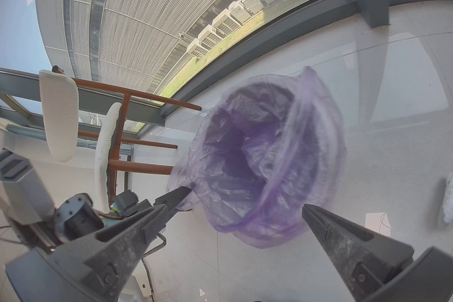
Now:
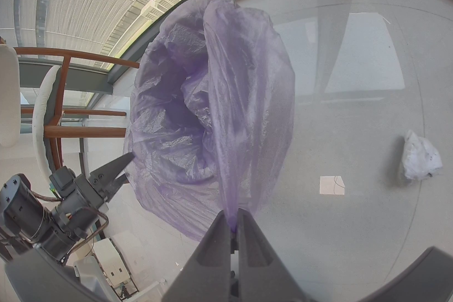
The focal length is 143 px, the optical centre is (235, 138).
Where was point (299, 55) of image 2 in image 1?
[343, 103]
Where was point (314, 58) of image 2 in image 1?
[357, 105]
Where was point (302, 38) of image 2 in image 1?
[345, 85]
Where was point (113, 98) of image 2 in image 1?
[164, 130]
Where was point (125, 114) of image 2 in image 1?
[176, 147]
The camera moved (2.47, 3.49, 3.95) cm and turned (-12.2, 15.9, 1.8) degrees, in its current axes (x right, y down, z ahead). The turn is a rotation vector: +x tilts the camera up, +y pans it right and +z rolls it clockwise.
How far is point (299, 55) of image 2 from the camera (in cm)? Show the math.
In image 1: (343, 103)
Lens distortion: too large to triangulate
Depth by eye ≈ 29.8 cm
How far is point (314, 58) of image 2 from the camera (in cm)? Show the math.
In image 1: (357, 105)
Lens distortion: too large to triangulate
Depth by eye ≈ 28.3 cm
